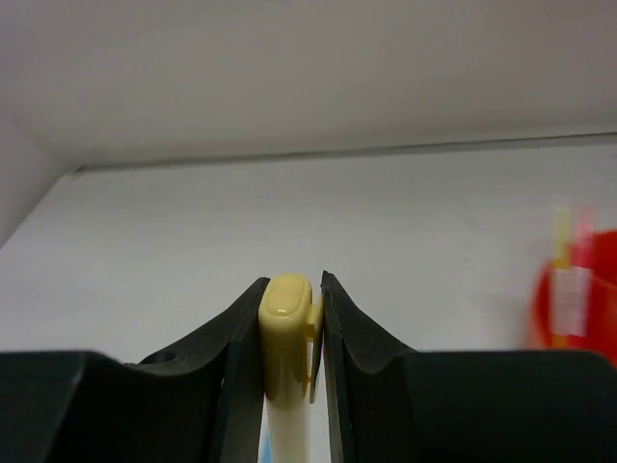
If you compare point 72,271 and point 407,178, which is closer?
point 407,178

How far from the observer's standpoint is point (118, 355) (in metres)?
0.480

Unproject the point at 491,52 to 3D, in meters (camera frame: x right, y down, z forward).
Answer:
(0.202, -0.203, 0.421)

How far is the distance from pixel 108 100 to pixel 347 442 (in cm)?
71.8

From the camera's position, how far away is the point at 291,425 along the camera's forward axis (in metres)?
0.138

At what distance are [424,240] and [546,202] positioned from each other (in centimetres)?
13.8

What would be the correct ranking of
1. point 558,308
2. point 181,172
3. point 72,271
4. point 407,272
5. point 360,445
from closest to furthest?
point 360,445, point 558,308, point 407,272, point 72,271, point 181,172

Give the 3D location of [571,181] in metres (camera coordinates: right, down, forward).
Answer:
(0.293, -0.059, 0.423)

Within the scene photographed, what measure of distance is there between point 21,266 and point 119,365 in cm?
80.0

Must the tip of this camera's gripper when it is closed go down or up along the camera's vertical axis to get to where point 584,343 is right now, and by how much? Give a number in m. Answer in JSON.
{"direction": "down", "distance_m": 0.059}

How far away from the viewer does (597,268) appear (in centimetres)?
28.0

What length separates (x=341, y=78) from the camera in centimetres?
49.4

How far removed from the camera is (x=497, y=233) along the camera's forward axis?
16.28 inches

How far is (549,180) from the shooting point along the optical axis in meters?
0.432

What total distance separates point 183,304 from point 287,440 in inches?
15.24

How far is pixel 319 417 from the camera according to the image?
358 millimetres

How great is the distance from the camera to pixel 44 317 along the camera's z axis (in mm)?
568

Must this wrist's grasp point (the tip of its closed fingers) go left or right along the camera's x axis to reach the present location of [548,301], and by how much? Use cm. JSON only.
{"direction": "right", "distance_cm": 18.0}

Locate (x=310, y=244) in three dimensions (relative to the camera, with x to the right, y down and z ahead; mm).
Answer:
(1, 13, 489)

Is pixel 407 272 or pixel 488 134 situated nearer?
pixel 407 272

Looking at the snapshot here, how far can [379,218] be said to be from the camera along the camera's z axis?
47.9 centimetres

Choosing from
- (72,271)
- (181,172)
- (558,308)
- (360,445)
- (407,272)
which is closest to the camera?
(360,445)

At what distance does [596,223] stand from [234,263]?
416mm

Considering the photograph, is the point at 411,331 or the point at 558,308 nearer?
the point at 558,308

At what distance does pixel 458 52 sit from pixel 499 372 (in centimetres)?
47.8

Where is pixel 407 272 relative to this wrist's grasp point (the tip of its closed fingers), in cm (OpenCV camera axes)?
(11.2, 2.3, 27.1)

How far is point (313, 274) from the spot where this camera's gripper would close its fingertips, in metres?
0.312
